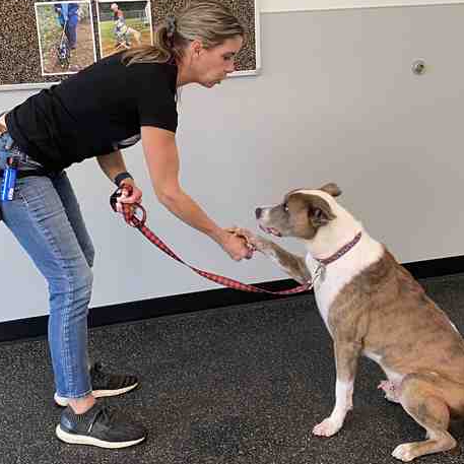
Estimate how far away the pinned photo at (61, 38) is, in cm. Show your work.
Edges: (64, 1), (64, 75)
Real size ≈ 32.8 cm
Size in the image = 75 - 1 = 74 px
Focal length ≈ 680 px
Depth = focal length * real size / size in the image = 680 * 32.8 / 74 = 301.4 cm
